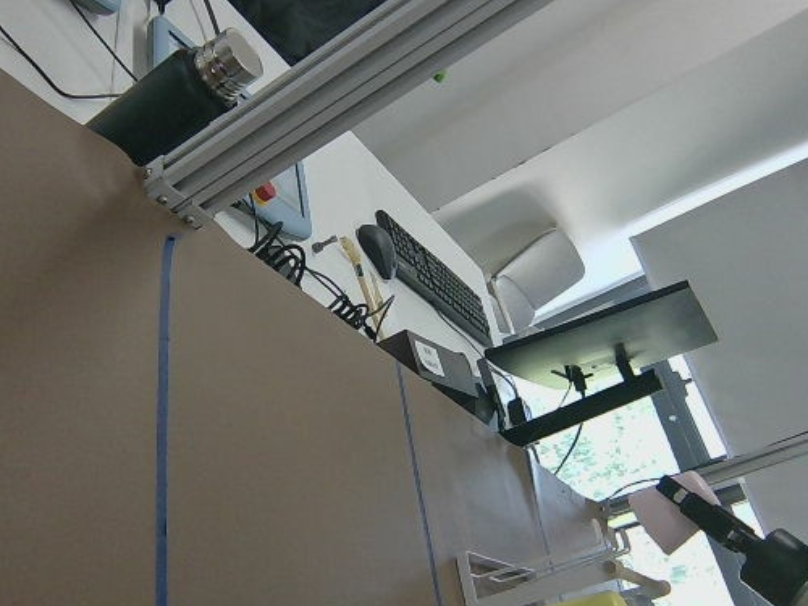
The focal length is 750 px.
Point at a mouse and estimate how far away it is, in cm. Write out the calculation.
Pixel: (375, 243)
Endpoints: (364, 225), (395, 270)
Span in the image = √((395 - 364)² + (270 - 225)²) = 55 px
Physical span ≈ 9.8 cm
Distance from the camera = focal length · physical span / span in the image = 750 · 9.8 / 55 = 133.6 cm
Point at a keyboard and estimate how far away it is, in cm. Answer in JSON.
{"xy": [422, 270], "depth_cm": 148.9}
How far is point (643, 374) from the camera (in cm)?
131.4
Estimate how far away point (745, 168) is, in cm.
264.2
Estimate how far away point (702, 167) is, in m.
2.596
